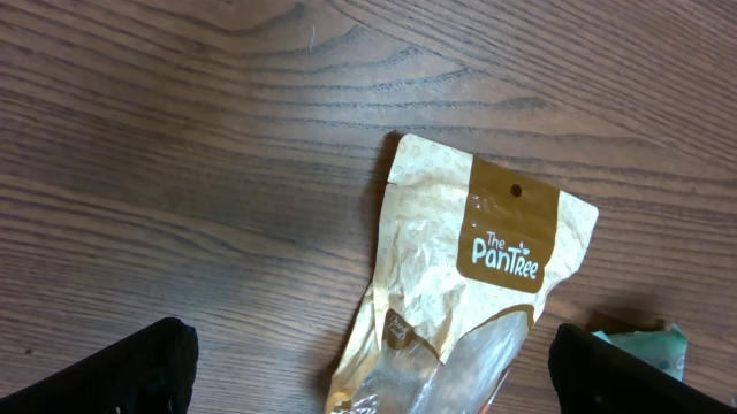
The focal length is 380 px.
Give me the range from the camera to the surface at [310, 209]. [centimeters] Number only.
=> 21.4
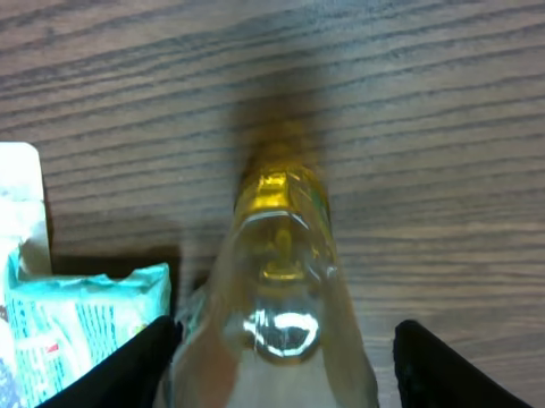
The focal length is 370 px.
Give me the range from the camera to the surface at [105, 137]. [centimeters] Number only.
=> 17.6
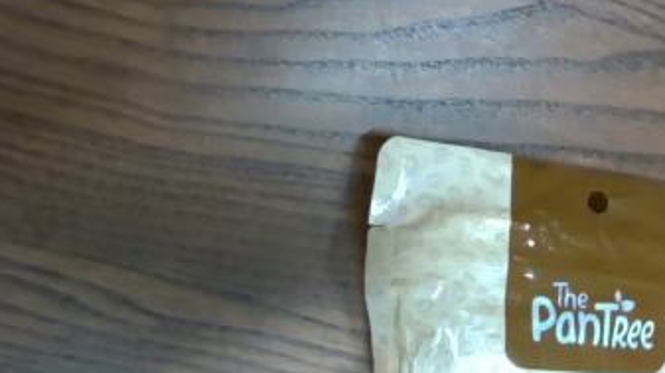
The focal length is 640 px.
Give me the range from the camera to the surface at [251, 291]. [centimeters] Number only.
=> 21.7
